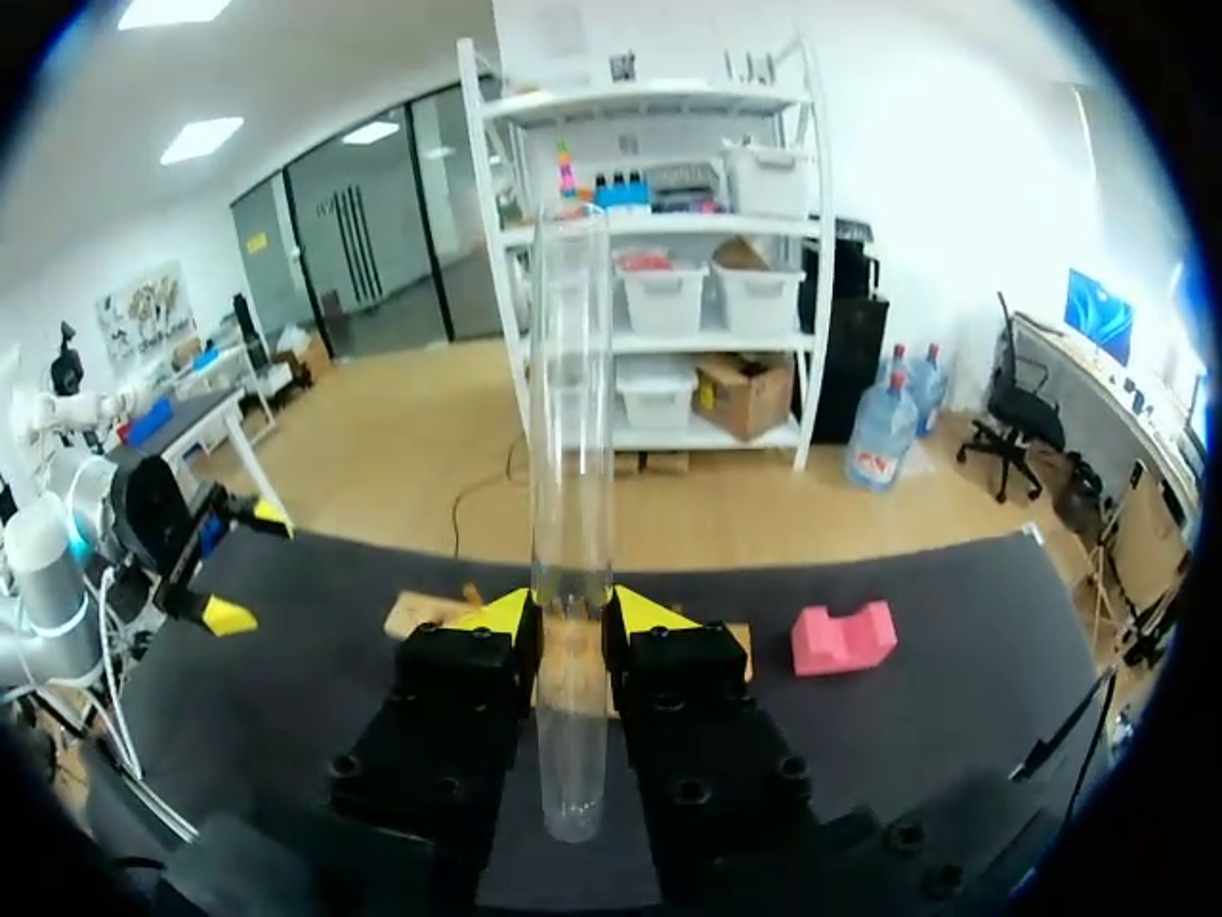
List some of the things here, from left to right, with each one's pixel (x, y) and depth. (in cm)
1. wooden block: [409, 610], 25.0 cm
2. white metal shelf: [625, 224], 113.8 cm
3. wooden block: [625, 463], 167.1 cm
4. white plastic bin: [655, 390], 144.8 cm
5. wooden block: [661, 463], 164.1 cm
6. white plastic bin: [667, 302], 124.9 cm
7. white metal shelf: [699, 434], 155.2 cm
8. brown cardboard box: [749, 398], 136.0 cm
9. white plastic bin: [755, 302], 119.0 cm
10. white plastic bin: [762, 180], 95.1 cm
11. pink foam block: [821, 644], 23.3 cm
12. large blue water bottle: [886, 421], 119.6 cm
13. large blue water bottle: [896, 362], 138.7 cm

